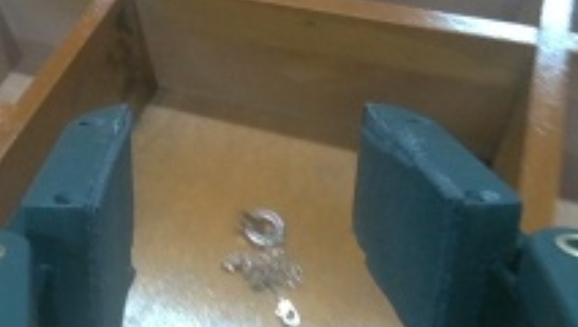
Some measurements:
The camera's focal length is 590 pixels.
Q: Point (25, 137) — depth in inches?
A: About 5.9 inches.
Q: distance from camera to point (293, 61) in inches?
A: About 7.4 inches.
Q: Give the 3D distance separating point (12, 143) and point (34, 246). I need it in inches.
A: About 3.3 inches.
Q: Any idea how far point (39, 134) is from point (137, 317) in inches?
A: About 2.3 inches.
Q: Taking depth into account, what's the distance between point (293, 61) and point (25, 137) in inches?
A: About 3.3 inches.
Q: How far is point (372, 6) from where the picture was taken in inches?
A: About 6.7 inches.
